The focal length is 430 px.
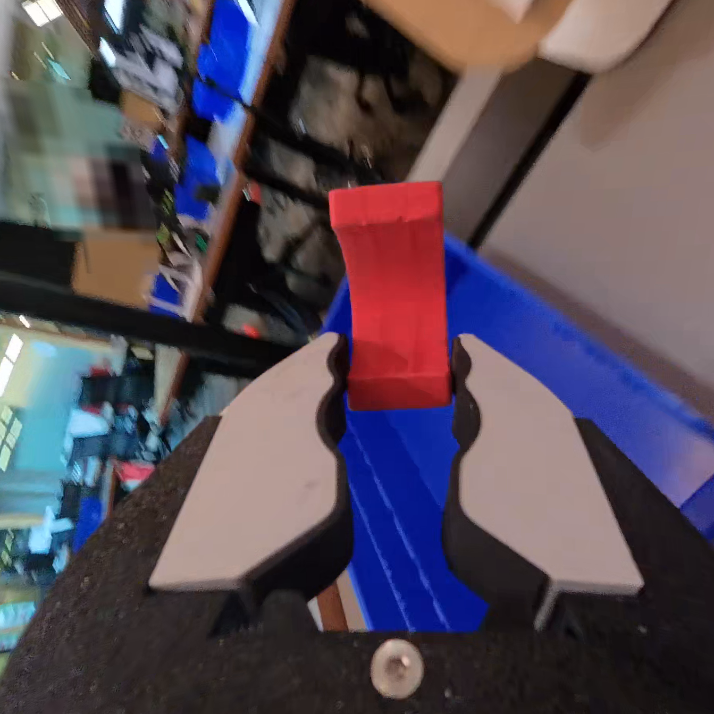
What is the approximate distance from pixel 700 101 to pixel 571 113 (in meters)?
0.097

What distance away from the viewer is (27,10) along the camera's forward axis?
463.4 centimetres

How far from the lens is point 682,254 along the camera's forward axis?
9.27 inches

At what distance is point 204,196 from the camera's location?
1647 millimetres

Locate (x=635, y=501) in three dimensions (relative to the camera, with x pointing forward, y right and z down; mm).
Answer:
(68, 48, 25)

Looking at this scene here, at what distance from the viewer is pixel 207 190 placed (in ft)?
5.267

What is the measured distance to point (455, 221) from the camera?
42.3cm

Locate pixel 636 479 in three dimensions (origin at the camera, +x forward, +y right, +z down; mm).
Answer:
(72, 51, 22)

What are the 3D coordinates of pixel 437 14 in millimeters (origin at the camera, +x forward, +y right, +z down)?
(250, 48, -195)

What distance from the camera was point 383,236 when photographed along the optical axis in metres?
0.119

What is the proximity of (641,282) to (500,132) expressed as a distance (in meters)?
0.217

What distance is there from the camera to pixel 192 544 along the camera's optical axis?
69 millimetres

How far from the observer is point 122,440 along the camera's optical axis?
15.353 feet

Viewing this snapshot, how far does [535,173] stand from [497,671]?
0.377 meters

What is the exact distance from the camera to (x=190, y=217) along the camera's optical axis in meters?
1.877
